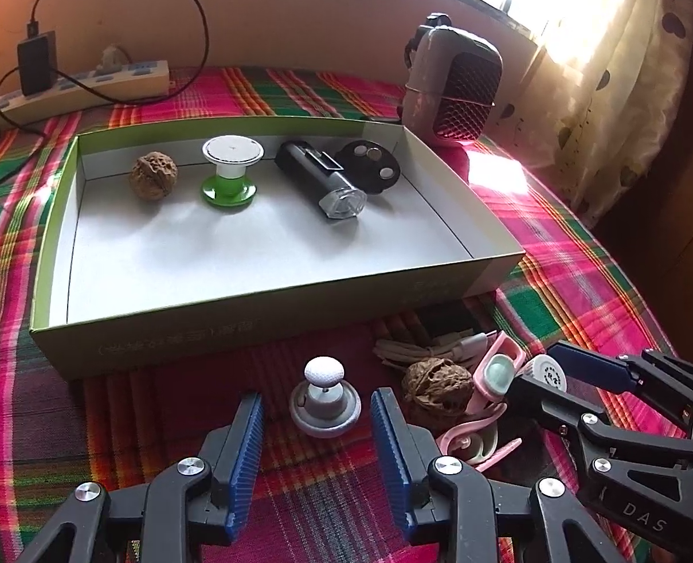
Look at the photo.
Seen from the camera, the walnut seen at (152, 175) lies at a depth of 16.5 cm.
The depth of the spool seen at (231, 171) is 17.9 cm.
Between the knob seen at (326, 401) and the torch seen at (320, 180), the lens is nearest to the knob.
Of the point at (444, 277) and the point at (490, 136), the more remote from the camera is the point at (490, 136).
